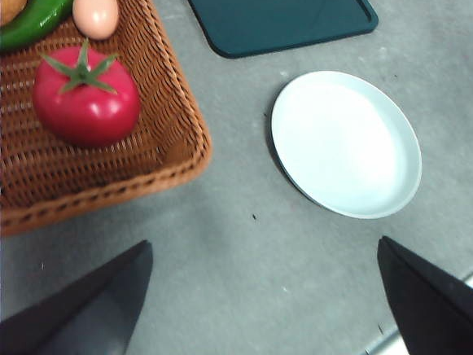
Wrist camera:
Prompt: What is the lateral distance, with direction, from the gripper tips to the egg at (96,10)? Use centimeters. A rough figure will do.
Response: left by 16 cm

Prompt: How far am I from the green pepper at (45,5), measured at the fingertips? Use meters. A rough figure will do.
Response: ~0.36 m

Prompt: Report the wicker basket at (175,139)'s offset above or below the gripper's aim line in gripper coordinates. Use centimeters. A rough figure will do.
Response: down by 3 cm

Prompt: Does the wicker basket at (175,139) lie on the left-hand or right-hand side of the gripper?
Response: left

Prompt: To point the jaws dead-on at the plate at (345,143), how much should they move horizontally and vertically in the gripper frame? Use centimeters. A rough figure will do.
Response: right by 9 cm / down by 6 cm

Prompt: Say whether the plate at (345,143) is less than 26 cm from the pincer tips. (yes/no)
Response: no

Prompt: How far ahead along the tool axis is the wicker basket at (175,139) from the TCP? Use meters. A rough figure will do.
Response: ~0.22 m

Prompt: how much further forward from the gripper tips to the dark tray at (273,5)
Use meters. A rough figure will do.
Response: ~0.44 m

